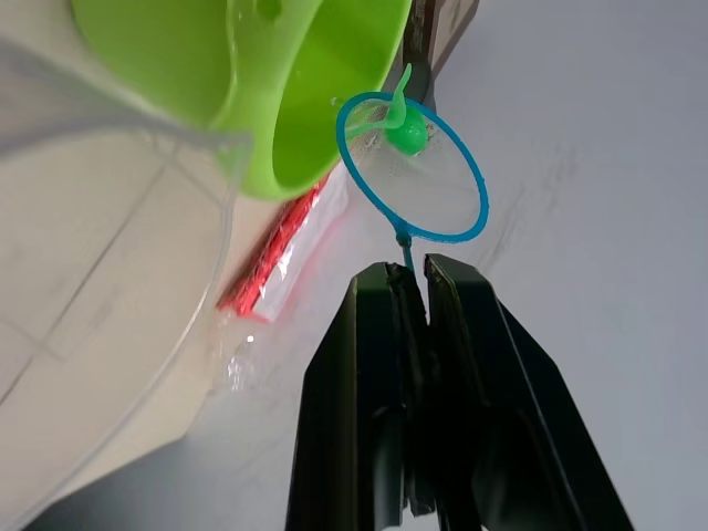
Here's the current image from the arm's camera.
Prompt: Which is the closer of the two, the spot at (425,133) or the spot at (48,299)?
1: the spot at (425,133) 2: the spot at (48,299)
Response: 1: the spot at (425,133)

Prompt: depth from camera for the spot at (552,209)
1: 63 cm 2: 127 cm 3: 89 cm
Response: 1: 63 cm

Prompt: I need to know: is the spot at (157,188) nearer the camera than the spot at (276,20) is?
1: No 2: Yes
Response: 1: No

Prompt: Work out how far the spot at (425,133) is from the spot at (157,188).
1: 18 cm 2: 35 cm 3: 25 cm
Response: 1: 18 cm

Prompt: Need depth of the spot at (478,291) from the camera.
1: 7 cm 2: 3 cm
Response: 1: 7 cm

